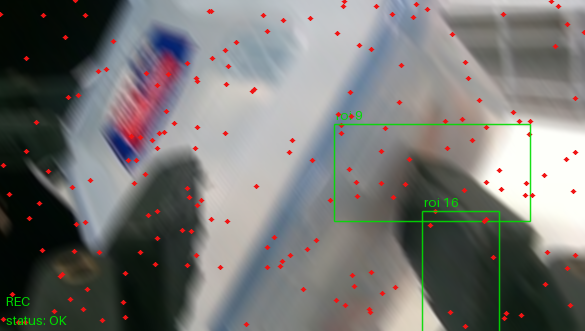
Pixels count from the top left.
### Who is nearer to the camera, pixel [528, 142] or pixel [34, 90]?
pixel [34, 90]

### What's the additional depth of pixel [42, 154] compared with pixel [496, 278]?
5.2 inches

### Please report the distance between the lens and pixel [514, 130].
17.8 inches

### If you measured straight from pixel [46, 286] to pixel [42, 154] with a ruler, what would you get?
6.9 inches

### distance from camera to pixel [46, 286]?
2.5 inches

